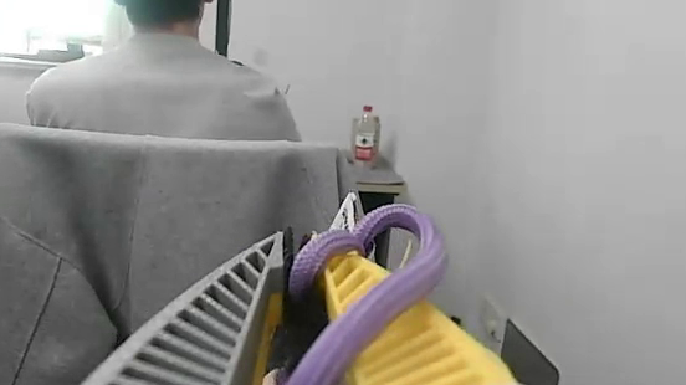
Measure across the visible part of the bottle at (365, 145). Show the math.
True size ≈ 23.5 cm
Edges: (365, 106), (365, 167)
Apparent size = 167 - 106 = 61 px
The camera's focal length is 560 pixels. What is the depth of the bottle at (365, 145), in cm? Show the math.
Depth = focal length × true size / apparent size = 560 × 23.5 / 61 = 215.7 cm
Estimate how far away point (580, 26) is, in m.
1.366
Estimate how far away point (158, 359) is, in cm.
8.8
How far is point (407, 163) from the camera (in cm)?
213.9
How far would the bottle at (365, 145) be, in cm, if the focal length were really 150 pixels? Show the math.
Depth = focal length × true size / apparent size = 150 × 23.5 / 61 = 57.8 cm
